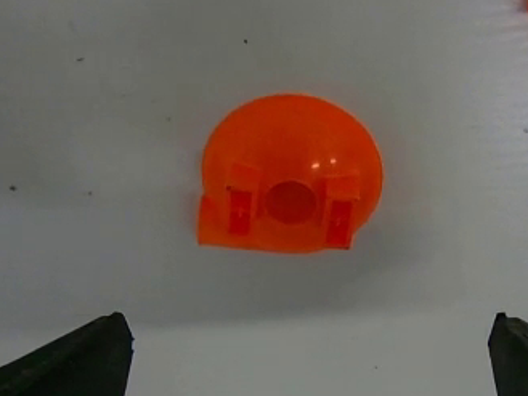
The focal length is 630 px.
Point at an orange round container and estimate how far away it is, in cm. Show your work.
Position in the image: (292, 173)
Endpoints: (202, 166), (381, 181)
Size in pixels = √((381 − 202)² + (181 − 166)²) = 180 px
Real size ≈ 4.6 cm
Depth = focal length × real size / size in pixels = 630 × 4.6 / 180 = 16.1 cm
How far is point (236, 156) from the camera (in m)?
0.15
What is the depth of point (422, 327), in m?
0.20
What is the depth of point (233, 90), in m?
0.15
